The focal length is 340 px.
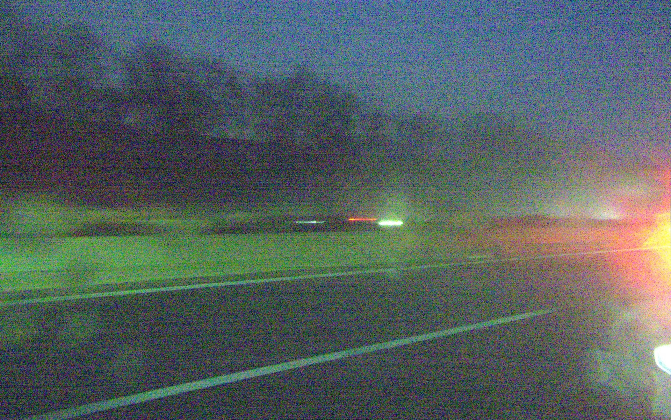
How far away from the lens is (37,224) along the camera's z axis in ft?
22.4

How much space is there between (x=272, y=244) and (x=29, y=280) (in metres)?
4.72

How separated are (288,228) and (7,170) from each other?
105 ft

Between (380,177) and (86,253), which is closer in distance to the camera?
(86,253)

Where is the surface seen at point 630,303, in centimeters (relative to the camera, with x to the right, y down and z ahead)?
(493, 147, 580)

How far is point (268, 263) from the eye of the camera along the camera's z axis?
337 inches

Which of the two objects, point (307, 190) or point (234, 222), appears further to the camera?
point (307, 190)

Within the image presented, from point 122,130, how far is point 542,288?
1895 inches

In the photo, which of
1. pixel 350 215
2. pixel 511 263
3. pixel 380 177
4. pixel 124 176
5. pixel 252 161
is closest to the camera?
pixel 511 263

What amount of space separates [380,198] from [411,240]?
33.7 meters

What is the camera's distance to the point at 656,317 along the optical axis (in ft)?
16.9

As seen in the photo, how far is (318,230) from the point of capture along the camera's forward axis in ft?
31.5

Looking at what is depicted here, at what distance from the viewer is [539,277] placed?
796 centimetres

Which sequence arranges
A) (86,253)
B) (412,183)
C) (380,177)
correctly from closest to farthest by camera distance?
(86,253) < (380,177) < (412,183)

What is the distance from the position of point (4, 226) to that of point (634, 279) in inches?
533

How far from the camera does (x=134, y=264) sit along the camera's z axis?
720cm

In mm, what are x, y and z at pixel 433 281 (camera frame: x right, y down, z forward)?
(2020, 1406, 7299)

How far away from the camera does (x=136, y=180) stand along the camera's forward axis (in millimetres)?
32561

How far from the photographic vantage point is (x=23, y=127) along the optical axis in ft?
125

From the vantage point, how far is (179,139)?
148 feet

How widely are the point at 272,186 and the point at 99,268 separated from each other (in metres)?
35.9

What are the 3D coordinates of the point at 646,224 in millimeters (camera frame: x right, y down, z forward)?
(17713, 686, 19739)

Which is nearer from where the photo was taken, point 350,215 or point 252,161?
point 350,215
